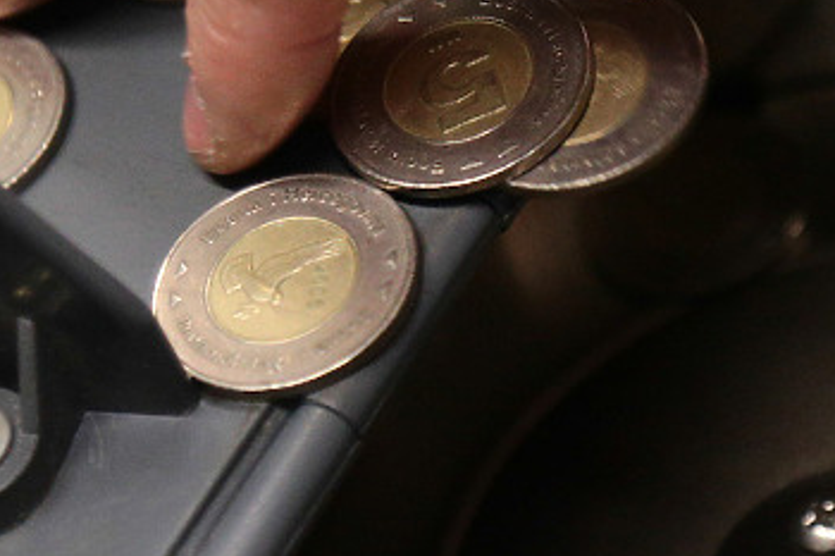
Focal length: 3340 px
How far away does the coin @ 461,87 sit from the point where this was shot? Estimated at 37.7 centimeters.
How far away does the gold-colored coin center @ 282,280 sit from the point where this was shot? Estimated at 36.4 centimeters.
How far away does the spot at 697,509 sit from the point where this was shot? Estimated at 44.5 centimeters.
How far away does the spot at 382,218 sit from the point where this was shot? Estimated at 36.8 centimeters.
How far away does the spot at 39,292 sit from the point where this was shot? Estimated at 35.4 centimeters.
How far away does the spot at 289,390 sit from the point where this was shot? Estimated at 35.5 centimeters.
